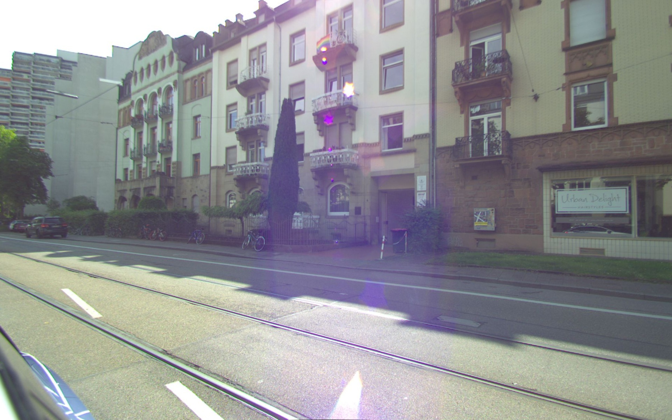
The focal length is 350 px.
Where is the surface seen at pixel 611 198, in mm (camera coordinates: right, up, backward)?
(10963, 395, -13651)

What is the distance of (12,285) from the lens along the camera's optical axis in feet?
25.5

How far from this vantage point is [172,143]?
33.4 metres

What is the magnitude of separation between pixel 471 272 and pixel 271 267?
6.39 m

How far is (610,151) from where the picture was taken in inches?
541

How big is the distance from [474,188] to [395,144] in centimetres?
760

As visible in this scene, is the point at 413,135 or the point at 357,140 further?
the point at 357,140

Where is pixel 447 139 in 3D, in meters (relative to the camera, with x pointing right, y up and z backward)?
(5.91, 3.42, -17.71)

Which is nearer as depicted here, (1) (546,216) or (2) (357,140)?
(1) (546,216)

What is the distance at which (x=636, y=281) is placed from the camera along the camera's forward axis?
8.82 meters

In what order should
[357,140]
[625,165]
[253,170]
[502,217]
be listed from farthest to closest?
[253,170]
[357,140]
[502,217]
[625,165]

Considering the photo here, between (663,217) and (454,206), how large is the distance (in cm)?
979

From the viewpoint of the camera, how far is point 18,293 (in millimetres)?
6938

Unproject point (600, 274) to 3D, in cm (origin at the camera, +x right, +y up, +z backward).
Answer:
(719, -172, -932)

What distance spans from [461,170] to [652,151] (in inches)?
269

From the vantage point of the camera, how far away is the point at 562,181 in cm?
1525

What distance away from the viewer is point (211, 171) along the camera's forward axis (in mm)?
29912

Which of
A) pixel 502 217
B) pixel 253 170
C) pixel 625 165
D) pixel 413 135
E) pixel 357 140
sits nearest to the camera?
pixel 625 165

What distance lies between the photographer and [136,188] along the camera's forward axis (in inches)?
1351

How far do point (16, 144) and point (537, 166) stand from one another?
201ft

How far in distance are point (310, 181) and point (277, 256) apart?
9063mm

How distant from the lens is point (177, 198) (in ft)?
108

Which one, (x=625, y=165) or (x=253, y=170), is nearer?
(x=625, y=165)
